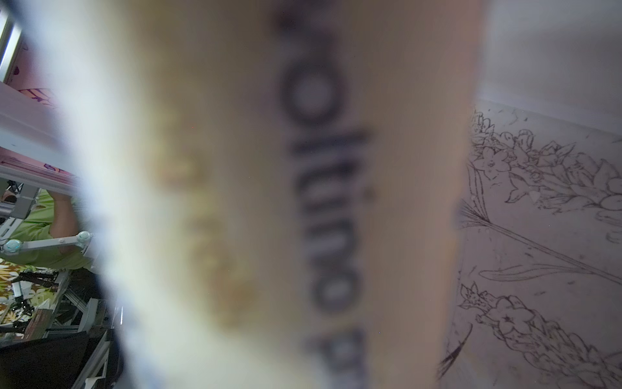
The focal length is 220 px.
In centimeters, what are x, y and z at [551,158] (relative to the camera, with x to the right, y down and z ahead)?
(15.4, -1.9, 13.6)

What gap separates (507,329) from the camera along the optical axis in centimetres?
12.5

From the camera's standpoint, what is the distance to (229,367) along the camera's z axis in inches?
2.45

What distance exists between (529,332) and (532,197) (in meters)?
0.073

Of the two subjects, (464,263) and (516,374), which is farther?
(464,263)

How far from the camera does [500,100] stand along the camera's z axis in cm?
16.6

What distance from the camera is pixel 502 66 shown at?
17.2 cm

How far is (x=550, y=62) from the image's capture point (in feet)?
0.500

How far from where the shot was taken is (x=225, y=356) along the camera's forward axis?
66 mm

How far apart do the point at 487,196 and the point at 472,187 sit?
0.010 m

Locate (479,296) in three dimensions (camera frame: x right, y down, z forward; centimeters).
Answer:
(11.0, 6.2, 13.8)

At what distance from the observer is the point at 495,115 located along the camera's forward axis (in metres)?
0.165

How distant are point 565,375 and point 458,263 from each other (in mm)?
61

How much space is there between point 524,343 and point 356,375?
0.103 metres

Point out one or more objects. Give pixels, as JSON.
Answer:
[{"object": "person", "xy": [44, 219]}]

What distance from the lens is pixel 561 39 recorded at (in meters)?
0.153

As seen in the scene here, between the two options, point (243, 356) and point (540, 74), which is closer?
point (243, 356)
